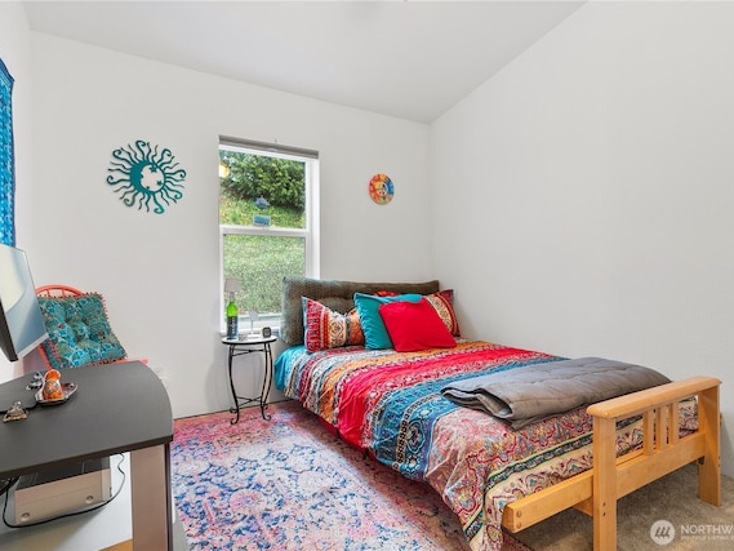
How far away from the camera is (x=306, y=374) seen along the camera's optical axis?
2.58 m

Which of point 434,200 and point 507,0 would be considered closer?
point 507,0

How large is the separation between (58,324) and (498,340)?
2.92 meters

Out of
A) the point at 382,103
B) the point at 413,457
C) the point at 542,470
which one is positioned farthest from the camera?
the point at 382,103

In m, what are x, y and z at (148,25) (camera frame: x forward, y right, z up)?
(2.39, -1.34, 1.53)

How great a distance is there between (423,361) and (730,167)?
5.86 feet

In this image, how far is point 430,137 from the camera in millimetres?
3900

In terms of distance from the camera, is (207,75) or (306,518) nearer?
(306,518)

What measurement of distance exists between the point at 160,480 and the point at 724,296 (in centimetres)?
242

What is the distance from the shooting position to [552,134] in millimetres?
2693

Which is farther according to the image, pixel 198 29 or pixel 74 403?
pixel 198 29

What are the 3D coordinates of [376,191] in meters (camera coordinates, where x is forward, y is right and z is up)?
(3.58, 0.08, 0.76)

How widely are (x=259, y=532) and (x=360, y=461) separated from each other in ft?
2.34

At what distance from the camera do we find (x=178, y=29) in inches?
95.3

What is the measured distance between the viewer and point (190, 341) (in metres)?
2.81

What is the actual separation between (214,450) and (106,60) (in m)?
2.62

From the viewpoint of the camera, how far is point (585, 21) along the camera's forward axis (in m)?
2.48

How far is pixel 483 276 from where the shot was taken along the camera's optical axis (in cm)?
328

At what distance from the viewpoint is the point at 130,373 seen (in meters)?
1.40

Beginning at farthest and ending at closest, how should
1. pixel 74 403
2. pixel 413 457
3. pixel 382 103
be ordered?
1. pixel 382 103
2. pixel 413 457
3. pixel 74 403

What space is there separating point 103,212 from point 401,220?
2373 mm

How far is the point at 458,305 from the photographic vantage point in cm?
355

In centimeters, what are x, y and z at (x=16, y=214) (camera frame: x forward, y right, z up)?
(197, -180, 31)
